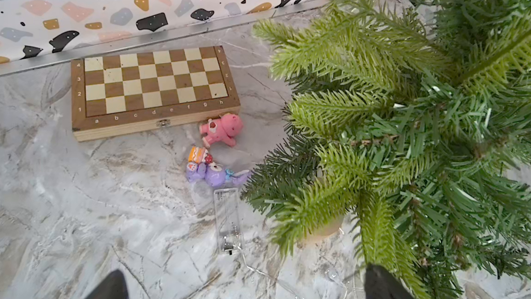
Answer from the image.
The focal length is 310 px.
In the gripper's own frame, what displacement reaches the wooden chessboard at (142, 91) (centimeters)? You'd move 16.0cm left, 10.2cm down and 36.3cm forward.
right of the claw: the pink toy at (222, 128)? No.
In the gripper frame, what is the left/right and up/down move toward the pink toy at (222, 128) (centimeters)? Move 4.1cm left and 14.9cm down.
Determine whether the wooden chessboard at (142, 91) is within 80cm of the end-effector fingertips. Yes.
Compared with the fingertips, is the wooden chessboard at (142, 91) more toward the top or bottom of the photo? The wooden chessboard at (142, 91) is closer to the top edge than the fingertips.
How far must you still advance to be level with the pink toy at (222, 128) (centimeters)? 34.3cm or so.
